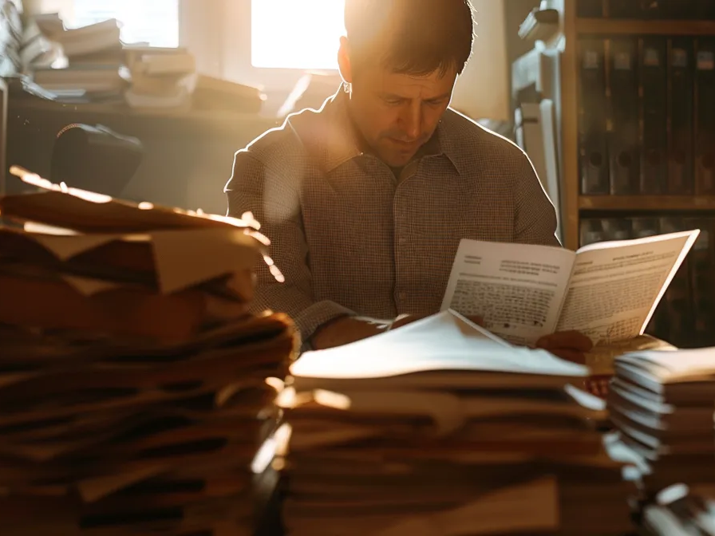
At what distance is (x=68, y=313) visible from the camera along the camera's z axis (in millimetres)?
472

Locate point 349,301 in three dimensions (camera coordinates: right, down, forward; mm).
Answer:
(-11, 66, 1660)

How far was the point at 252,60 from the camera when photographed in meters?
3.30

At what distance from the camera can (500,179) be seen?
68.4 inches

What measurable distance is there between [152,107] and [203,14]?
0.69m

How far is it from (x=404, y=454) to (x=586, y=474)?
0.11 m

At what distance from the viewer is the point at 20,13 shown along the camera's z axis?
308 cm

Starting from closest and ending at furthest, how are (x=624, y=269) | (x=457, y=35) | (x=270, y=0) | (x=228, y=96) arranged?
(x=624, y=269) < (x=457, y=35) < (x=228, y=96) < (x=270, y=0)

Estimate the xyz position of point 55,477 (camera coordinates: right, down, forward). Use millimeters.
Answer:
(-158, 112, 473)

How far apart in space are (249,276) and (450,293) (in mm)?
645

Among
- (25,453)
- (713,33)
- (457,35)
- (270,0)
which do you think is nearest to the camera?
(25,453)

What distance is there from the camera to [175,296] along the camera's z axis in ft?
1.55

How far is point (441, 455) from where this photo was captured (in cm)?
45

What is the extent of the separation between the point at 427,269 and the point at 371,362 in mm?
1135

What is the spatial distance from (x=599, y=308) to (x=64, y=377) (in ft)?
2.55

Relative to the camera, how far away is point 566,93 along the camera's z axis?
2.30 meters

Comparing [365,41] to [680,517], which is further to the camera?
[365,41]

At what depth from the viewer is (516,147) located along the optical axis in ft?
5.89

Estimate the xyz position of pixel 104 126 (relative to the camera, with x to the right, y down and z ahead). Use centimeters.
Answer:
(-82, -47, 290)

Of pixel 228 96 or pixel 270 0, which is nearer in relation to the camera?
pixel 228 96

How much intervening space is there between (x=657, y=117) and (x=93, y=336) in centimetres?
208

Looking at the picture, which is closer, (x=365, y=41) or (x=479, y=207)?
(x=365, y=41)

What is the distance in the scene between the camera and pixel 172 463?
1.52 ft
